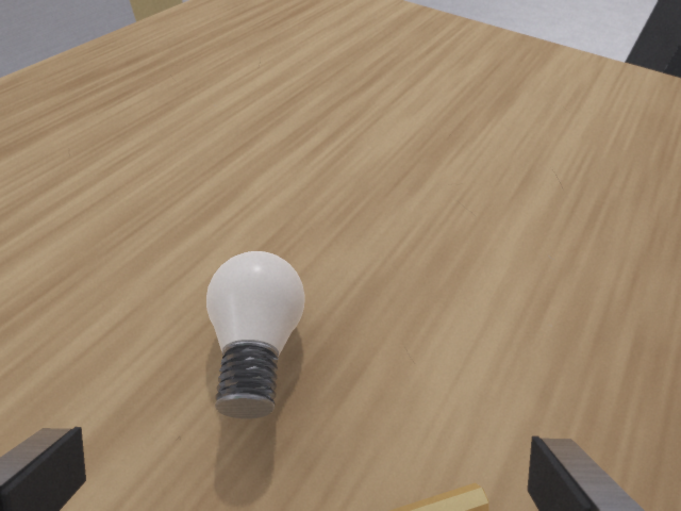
**Question:** Estimate how far from the lens the bulb at 252,328 is. Reply in plain English.
**Answer:** In this image, the depth of the bulb at 252,328 is roughly 0.127 m.

**Question:** At what distance from the camera does the surface at 182,457 appear? Reply in plain English.
**Answer:** The camera is separated from the surface at 182,457 by 0.128 m.

**Question:** I want to know how far the surface at 171,395 is from the camera. Reply in plain English.
**Answer:** From the lens, the surface at 171,395 is about 0.139 m away.

**Question:** the camera and the surface at 434,226 less than 0.38 m apart?
**Answer:** yes

**Question:** How far apart, point to point, are the surface at 25,42 and the bulb at 252,328? Reply in plain English.
**Answer:** The distance of the surface at 25,42 from the bulb at 252,328 is about 0.557 m.

**Question:** Could you estimate how far the surface at 25,42 is from the camera? Reply in plain English.
**Answer:** From where the picture was taken, the surface at 25,42 is about 0.492 m away.

**Question:** How far is the surface at 360,308 from where the picture was taken? Reply in plain English.
**Answer:** Looking through the camera, the surface at 360,308 is about 0.162 m away.

